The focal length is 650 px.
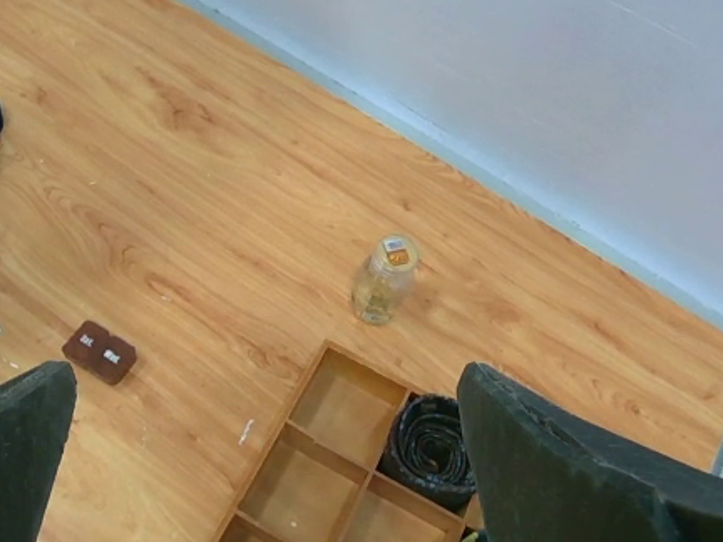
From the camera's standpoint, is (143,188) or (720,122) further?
(143,188)

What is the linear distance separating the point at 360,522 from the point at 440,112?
19.15 inches

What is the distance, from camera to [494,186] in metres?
0.80

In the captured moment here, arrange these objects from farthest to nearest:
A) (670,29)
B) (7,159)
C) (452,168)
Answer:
1. (452,168)
2. (7,159)
3. (670,29)

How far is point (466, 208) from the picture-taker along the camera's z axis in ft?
2.52

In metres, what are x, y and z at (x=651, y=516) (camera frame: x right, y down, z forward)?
(0.032, 0.027, 0.074)

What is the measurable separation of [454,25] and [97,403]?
0.53 m

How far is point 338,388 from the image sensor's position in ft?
2.01

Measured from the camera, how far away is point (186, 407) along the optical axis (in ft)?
1.88

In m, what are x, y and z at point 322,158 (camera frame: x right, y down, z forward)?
(-0.047, -0.131, 0.764)

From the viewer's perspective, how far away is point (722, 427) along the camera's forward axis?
0.68m

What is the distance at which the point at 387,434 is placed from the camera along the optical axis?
544 mm

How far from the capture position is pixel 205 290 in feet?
2.10

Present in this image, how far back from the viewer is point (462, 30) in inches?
28.19

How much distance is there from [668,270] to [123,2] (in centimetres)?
75.2

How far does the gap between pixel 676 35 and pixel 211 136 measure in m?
0.47

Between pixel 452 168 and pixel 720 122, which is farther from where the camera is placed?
pixel 452 168

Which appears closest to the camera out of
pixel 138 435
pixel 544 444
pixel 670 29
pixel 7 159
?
pixel 544 444

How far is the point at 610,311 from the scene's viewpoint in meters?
0.73

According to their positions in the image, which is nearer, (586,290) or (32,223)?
(32,223)

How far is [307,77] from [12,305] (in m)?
0.45

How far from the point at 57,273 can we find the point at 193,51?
1.163ft

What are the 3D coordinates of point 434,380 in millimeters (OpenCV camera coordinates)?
(70, 107, 642)
